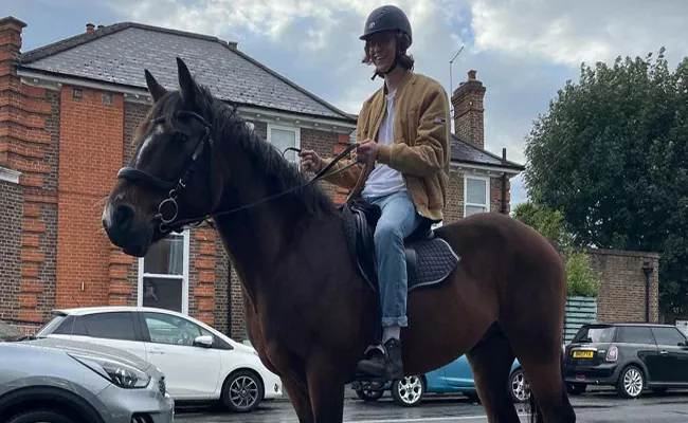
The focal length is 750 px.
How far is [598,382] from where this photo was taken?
1744 centimetres

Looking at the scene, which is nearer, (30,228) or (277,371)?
(277,371)

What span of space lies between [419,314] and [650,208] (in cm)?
3169

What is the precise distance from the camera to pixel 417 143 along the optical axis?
173 inches

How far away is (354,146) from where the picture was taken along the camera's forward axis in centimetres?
429

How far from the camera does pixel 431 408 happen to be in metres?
14.0

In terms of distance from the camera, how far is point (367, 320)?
13.5ft

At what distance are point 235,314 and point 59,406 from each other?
14663 mm

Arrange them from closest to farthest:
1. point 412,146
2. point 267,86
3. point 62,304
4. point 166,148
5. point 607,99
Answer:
point 166,148 → point 412,146 → point 62,304 → point 267,86 → point 607,99

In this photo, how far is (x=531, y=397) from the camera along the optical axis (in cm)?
482

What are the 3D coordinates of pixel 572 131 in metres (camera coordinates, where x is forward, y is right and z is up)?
(35.22, 10.69, 3.74)

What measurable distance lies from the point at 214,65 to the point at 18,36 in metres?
5.74

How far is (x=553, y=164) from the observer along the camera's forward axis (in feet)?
117

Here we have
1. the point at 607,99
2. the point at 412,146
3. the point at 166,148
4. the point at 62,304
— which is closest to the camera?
the point at 166,148

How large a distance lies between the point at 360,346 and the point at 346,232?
2.14 ft

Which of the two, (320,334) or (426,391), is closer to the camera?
(320,334)

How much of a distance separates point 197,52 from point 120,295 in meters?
8.31

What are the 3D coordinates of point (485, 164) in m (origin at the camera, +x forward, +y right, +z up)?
(25.59, 4.81, 1.60)

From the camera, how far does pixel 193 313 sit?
19.4 meters

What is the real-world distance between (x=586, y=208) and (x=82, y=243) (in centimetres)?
2461

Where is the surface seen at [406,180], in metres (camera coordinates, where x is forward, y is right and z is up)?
(4.52, 0.38, 0.19)

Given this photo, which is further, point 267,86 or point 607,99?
point 607,99

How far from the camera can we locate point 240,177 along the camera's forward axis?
4043mm
